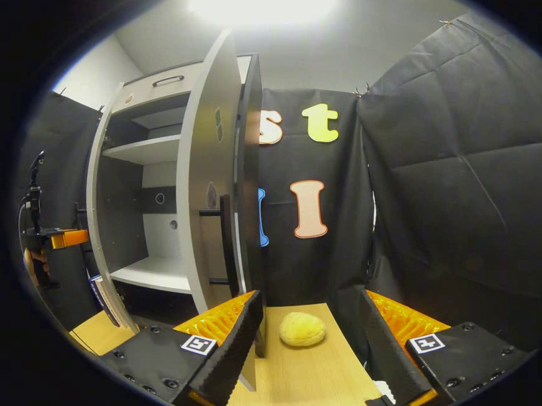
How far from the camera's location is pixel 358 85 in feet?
3.369

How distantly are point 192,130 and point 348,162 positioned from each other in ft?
3.214

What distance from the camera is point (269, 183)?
39.37 inches

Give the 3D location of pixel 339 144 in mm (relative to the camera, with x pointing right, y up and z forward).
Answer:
(366, 373, 1006)

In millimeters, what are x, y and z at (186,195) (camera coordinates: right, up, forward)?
(-86, 9, 187)

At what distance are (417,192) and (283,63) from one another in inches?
49.45

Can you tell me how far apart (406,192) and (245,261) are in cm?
60.3

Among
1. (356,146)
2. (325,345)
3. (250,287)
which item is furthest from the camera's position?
(356,146)

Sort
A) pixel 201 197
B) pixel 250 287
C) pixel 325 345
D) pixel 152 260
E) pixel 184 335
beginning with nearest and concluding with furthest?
pixel 184 335 < pixel 201 197 < pixel 250 287 < pixel 325 345 < pixel 152 260

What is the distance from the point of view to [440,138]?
1.274 feet

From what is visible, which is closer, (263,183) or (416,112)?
(416,112)

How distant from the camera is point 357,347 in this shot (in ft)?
2.725

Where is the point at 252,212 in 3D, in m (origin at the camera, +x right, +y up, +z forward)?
(-0.057, -0.030, 0.594)

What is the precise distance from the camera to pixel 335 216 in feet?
3.280

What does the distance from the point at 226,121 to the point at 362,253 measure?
95.9 centimetres

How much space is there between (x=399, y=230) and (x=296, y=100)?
3.202ft

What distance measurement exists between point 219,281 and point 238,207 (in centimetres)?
24.6

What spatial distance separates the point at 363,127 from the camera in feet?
3.087

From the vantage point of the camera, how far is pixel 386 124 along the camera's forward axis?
69.6cm

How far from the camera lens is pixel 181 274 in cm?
57.8

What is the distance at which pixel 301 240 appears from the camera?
990 millimetres

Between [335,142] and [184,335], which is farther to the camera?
[335,142]

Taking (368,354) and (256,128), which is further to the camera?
(368,354)
